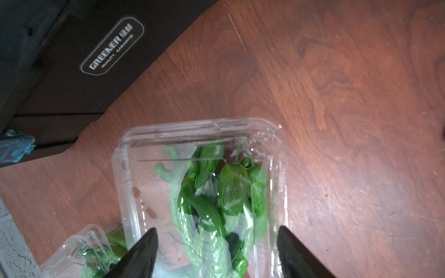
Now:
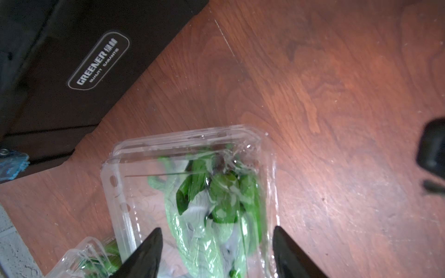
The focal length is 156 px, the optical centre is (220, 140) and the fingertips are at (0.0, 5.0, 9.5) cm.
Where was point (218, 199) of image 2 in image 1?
[227, 189]
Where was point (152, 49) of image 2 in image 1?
[164, 38]
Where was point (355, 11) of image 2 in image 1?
[367, 12]
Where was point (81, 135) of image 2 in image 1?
[86, 122]
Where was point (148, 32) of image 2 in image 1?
[163, 20]
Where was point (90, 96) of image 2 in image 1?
[100, 81]
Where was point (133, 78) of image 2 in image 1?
[143, 67]
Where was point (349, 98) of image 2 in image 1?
[357, 97]
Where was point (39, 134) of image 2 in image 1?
[46, 118]
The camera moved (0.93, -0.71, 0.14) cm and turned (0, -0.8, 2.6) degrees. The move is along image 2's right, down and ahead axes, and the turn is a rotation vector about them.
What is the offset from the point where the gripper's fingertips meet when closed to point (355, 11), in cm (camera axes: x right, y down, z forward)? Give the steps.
Same point in image 1: (367, 12)
Lens distortion: small
Corrected for the turn = (367, 12) rotated by (0, 0.8, -2.6) degrees = (365, 4)
Disparity in x = 365 − 355 = 10 px
Pixels from centre = 365 − 220 = 145 px
Depth = (focal length × move right − pixels from centre × move ahead) ÷ disparity = (156 × 0.93 − 145 × 0.14) ÷ 10 = (145.08 − 20.3) ÷ 10 = 124.78 ÷ 10 = 12.5 cm
Right of the camera ≈ 10.9 cm
Down from the camera ≈ -9.8 cm
From the fingertips = (right, down, depth) − fingertips = (10.9, -9.8, 12.5) − (0.0, 5.0, 9.5) = (10.9, -14.8, 3.0) cm
Would the fingertips close on that exact spot? no
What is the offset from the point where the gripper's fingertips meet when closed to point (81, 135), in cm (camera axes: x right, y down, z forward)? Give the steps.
Same point in image 1: (86, 122)
Lens distortion: small
Corrected for the turn = (86, 122) rotated by (0, 0.8, -2.6) degrees = (89, 128)
Disparity in x = 89 − 81 = 8 px, too small to triangulate
Depth ≈ 19.5 cm
Right of the camera = (x − centre x) × depth ÷ focal length = (81 − 220) × 19.5 ÷ 156 = -17.4 cm
Down from the camera = (y − centre y) × depth ÷ focal length = (135 − 140) × 19.5 ÷ 156 = -0.6 cm
From the fingertips = (right, down, depth) − fingertips = (-17.4, -0.6, 19.5) − (0.0, 5.0, 9.5) = (-17.4, -5.6, 10.0) cm
Would the fingertips close on that exact spot? no
